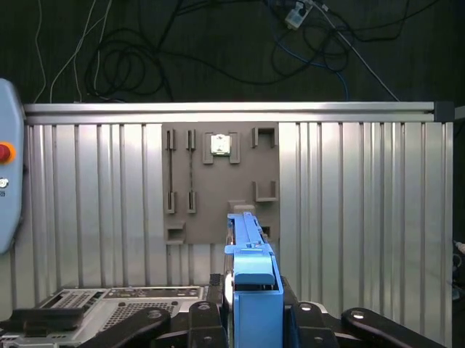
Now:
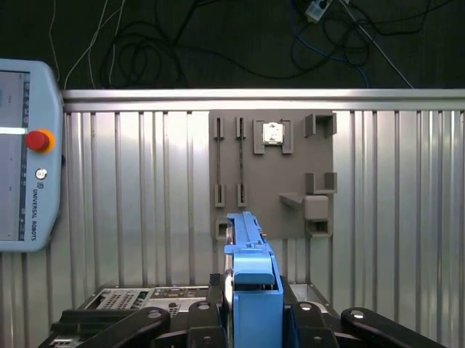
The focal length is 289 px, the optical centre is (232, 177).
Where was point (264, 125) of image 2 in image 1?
[212, 136]
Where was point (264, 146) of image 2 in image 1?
[213, 157]
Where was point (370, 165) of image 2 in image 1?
[315, 174]
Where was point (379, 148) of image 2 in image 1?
[324, 158]
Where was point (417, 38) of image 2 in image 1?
[395, 45]
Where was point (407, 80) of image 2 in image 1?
[386, 86]
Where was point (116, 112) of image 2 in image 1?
[76, 125]
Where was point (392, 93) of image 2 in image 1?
[336, 105]
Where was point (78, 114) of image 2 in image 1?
[40, 126]
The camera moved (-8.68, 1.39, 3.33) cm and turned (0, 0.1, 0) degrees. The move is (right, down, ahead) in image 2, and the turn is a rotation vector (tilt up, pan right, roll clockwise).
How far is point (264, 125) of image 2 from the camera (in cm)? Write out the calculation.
Same point in image 1: (212, 136)
Lens distortion: small
Corrected for the turn = (212, 136) rotated by (0, -0.1, 0) degrees = (211, 136)
Disparity in x = 211 − 264 = -53 px
Pixels from centre = 211 − 232 = -21 px
Depth = (focal length × move right − pixels from centre × move ahead) / disparity = (289 × (-8.68) − (-21) × 3.33) / (-53) = (-2508.52 − (-69.93)) / (-53) = -2438.59 / (-53) = 46.0 cm
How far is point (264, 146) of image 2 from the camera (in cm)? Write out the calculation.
Same point in image 1: (213, 157)
Lens distortion: small
Corrected for the turn = (213, 157) rotated by (0, -0.1, 0) degrees = (212, 157)
Disparity in x = 212 − 264 = -52 px
Pixels from centre = 212 − 232 = -20 px
Depth = (focal length × move right − pixels from centre × move ahead) / disparity = (289 × (-8.68) − (-20) × 3.33) / (-52) = (-2508.52 − (-66.6)) / (-52) = -2441.92 / (-52) = 47.0 cm
